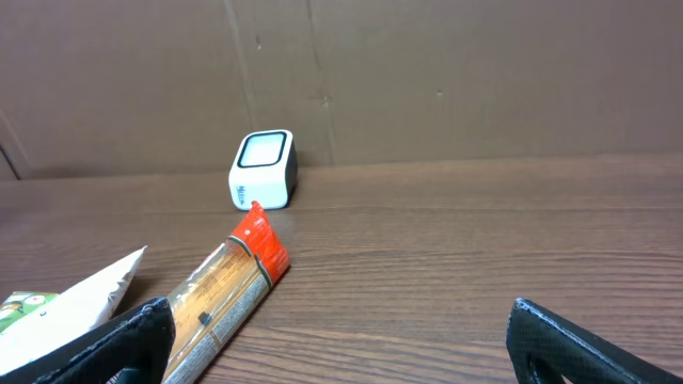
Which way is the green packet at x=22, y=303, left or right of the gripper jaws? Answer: I'm going with left.
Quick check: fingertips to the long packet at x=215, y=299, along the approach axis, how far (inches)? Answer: Around 6.3 inches to go.
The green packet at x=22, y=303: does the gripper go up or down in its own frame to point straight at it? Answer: Move the gripper down.
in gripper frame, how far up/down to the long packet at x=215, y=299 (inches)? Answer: Move the gripper 5.4 inches down.
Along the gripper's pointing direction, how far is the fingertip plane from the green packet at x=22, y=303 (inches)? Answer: Still 7.9 inches.
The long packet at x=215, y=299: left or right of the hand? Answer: Left, judging by the image.
